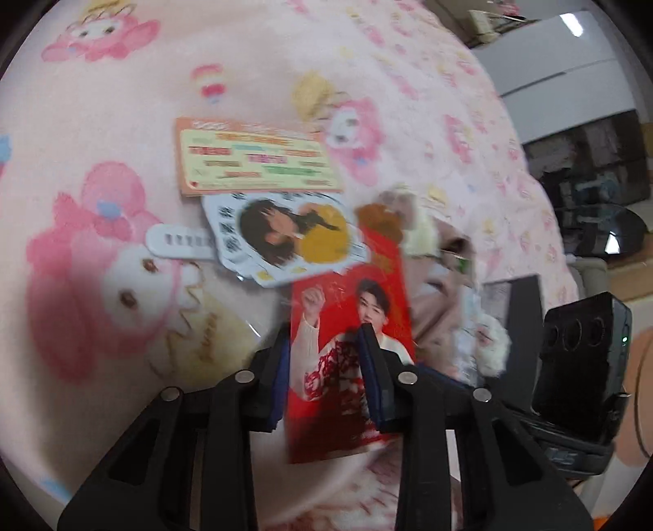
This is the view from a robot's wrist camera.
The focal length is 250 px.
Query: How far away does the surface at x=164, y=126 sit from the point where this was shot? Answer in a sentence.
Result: The camera is 85 mm from the surface at x=164, y=126.
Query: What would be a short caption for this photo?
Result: Robot gripper over small items on patterned fabric
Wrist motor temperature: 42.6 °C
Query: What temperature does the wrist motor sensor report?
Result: 42.6 °C
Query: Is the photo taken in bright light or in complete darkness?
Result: Bright light
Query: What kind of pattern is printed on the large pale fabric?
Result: Pink cartoon characters
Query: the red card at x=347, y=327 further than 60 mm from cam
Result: yes
